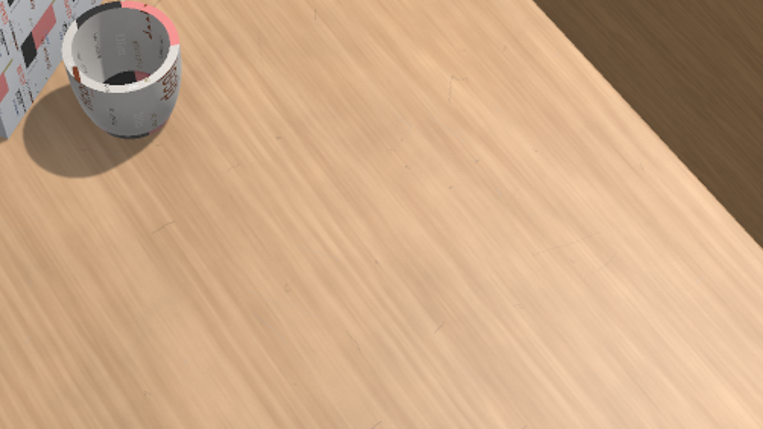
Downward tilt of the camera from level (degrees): 57
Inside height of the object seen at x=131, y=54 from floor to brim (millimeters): 48
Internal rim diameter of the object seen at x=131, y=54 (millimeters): 51
